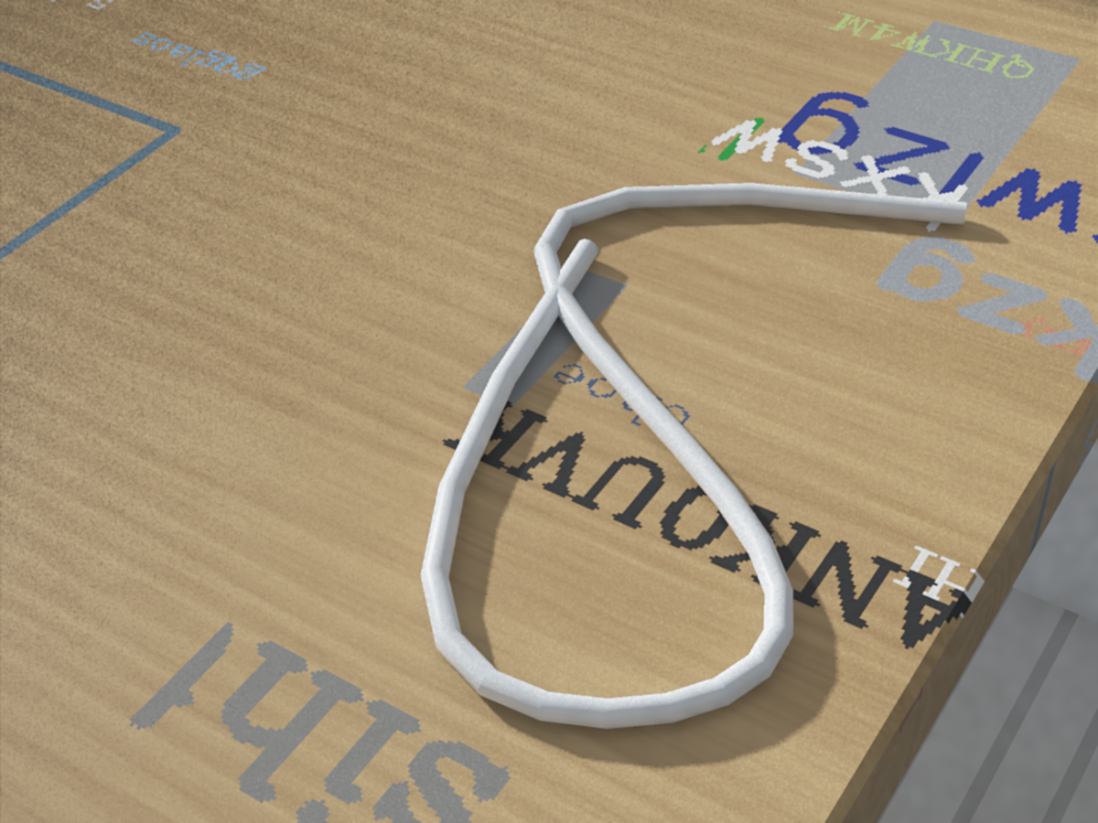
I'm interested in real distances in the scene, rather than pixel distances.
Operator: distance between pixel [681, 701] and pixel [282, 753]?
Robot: About 0.068m.
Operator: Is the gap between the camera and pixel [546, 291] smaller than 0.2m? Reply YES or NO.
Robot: NO.
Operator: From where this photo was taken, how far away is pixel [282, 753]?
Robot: About 0.274m.
